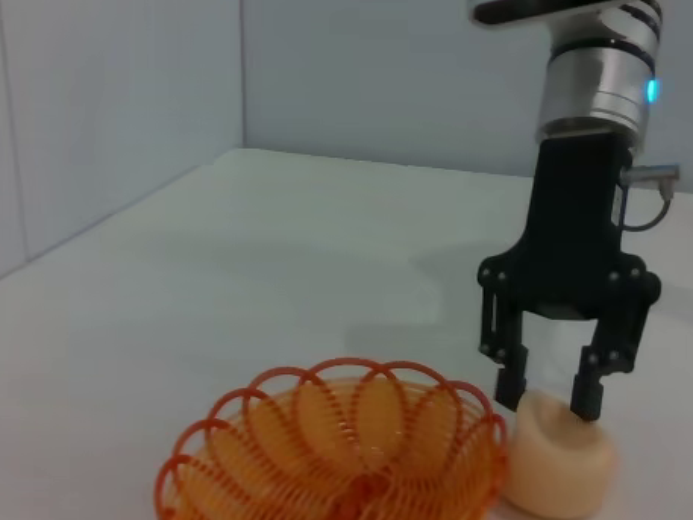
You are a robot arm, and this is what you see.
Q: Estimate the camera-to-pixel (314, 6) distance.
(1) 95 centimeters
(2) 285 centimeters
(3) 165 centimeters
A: 1
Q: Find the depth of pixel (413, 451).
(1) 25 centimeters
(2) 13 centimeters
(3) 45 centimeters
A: 3
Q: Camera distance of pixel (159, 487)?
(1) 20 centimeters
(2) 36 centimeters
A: 2
